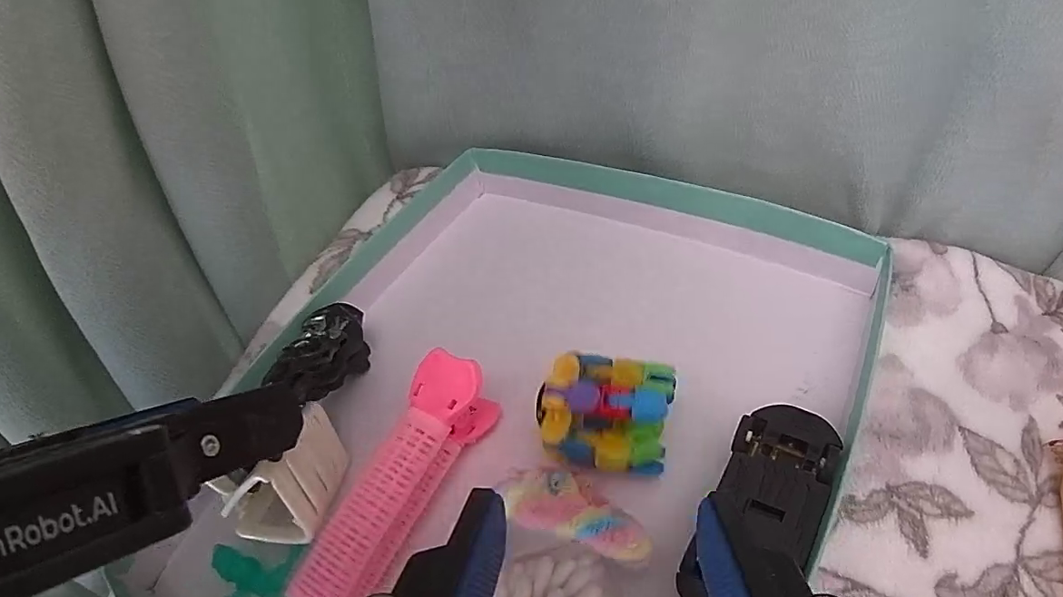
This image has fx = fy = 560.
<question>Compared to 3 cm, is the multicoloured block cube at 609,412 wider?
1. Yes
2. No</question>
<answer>1.</answer>
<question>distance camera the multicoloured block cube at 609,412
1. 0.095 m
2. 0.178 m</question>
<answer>2.</answer>
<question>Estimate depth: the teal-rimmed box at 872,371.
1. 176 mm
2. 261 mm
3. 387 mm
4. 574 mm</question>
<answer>1.</answer>
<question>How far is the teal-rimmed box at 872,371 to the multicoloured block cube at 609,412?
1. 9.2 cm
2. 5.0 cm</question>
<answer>1.</answer>
